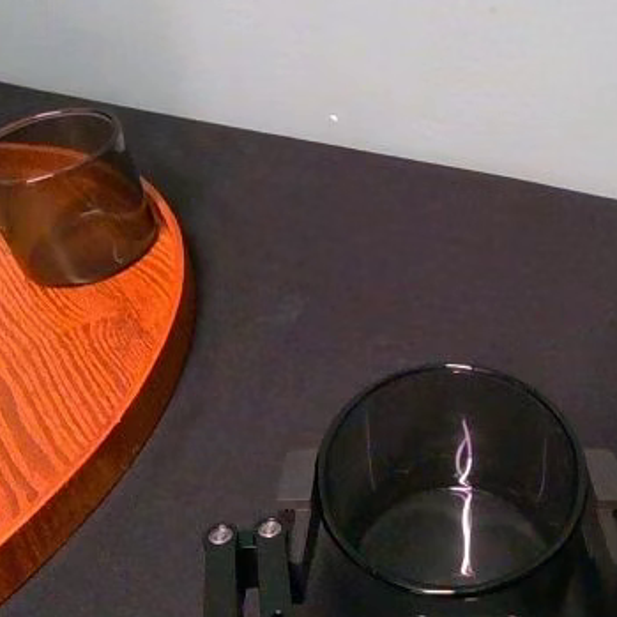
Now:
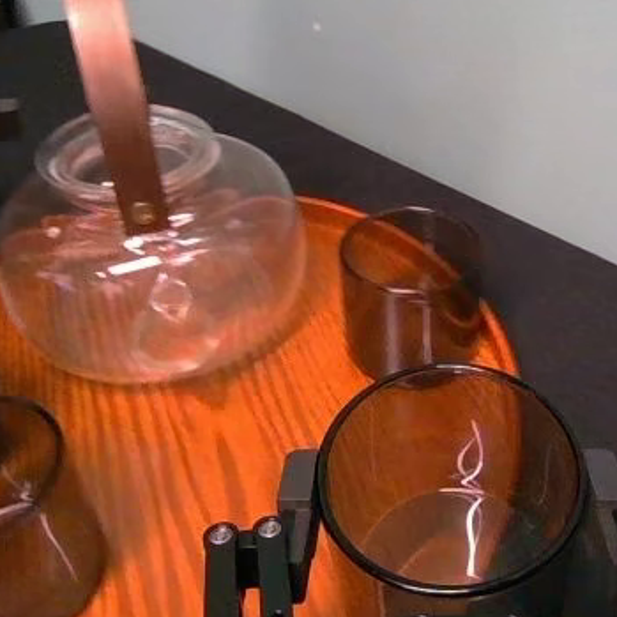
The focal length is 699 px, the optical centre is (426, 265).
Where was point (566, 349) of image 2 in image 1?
[249, 219]
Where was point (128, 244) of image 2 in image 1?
out of view
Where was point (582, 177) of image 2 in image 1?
[253, 65]
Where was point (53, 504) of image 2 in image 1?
out of view
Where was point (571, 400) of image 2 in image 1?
[250, 258]
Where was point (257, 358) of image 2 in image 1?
out of view
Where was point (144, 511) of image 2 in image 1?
out of view
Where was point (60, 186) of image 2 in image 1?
out of view
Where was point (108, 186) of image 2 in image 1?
out of view
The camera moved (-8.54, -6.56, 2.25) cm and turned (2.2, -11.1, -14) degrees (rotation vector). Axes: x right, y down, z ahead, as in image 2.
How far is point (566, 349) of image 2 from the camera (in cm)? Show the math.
Match in image 1: (249, 219)
Lens distortion: small
Without the rotation = (249, 219) rotated by (-2.2, 11.1, 14) degrees = (400, 223)
Shift in x = 400 - 566 = -166 px
Pixels from centre = 400 - 426 = -26 px
Depth = (focal length * move right - pixels from centre * move ahead) / shift = (699 * (-8.54) - (-26) * 2.25) / (-166) = (-5969.46 - (-58.5)) / (-166) = -5910.96 / (-166) = 35.6 cm
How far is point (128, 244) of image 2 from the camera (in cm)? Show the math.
Match in image 1: out of view, so can't triangulate
Estimated depth: about 29.0 cm
